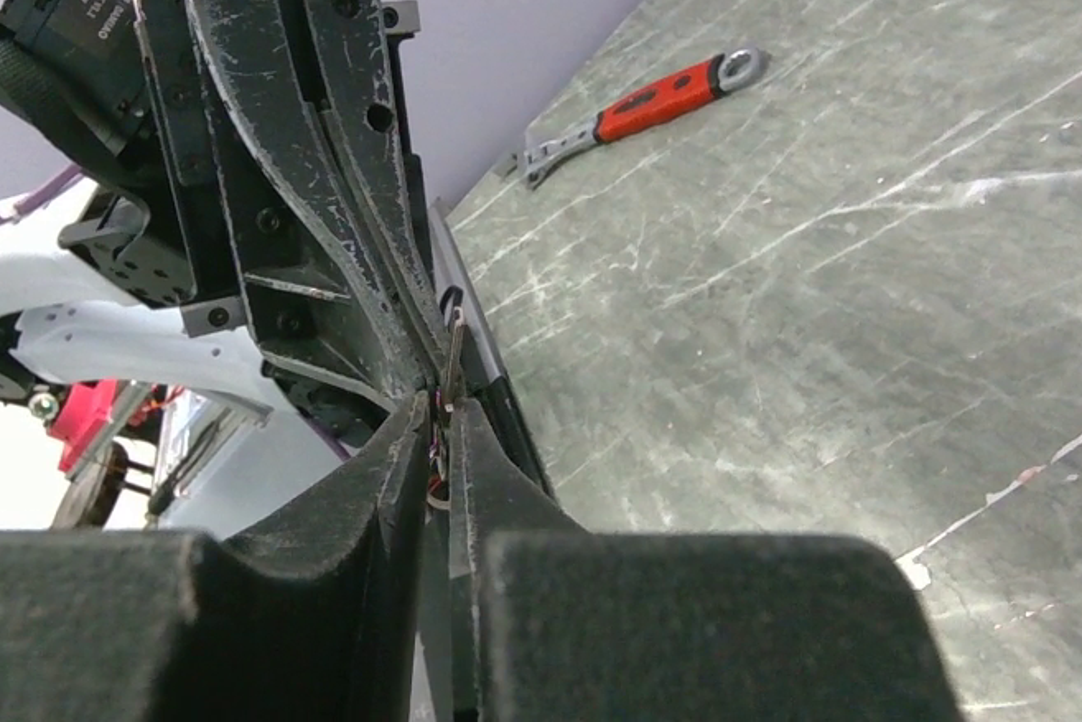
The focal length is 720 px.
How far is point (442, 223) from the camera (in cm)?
70.5
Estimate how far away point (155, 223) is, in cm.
29.1
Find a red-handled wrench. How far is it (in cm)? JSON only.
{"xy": [708, 79], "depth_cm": 48.5}
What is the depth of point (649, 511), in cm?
37.1
